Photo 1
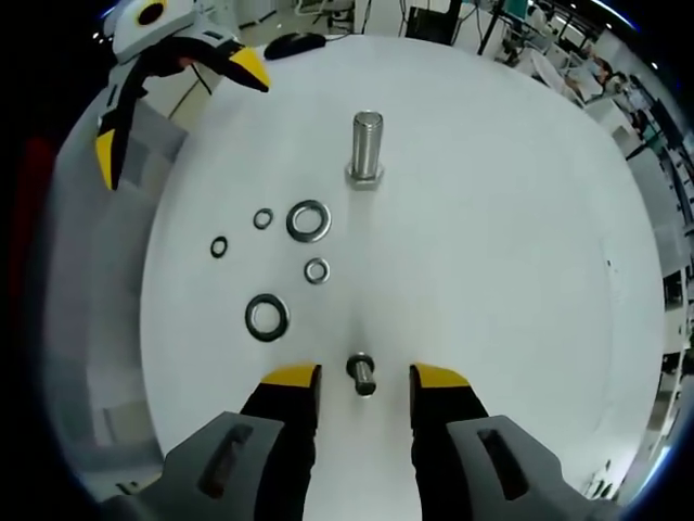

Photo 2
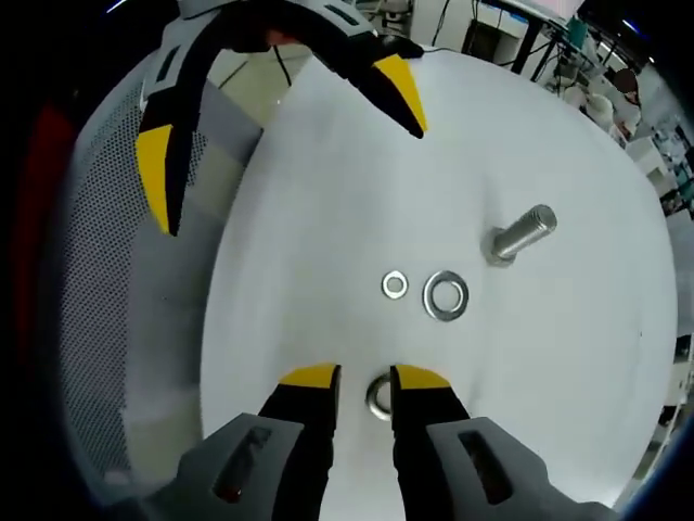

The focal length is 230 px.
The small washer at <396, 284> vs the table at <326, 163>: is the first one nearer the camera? Yes.
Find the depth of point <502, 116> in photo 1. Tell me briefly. 0.228m or so.
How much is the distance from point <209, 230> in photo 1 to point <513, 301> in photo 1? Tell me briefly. Looks like 0.276m.
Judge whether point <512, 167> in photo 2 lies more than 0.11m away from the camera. Yes.
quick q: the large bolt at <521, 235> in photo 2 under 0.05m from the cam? No.
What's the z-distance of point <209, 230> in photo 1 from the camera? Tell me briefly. Its depth is about 0.177m.
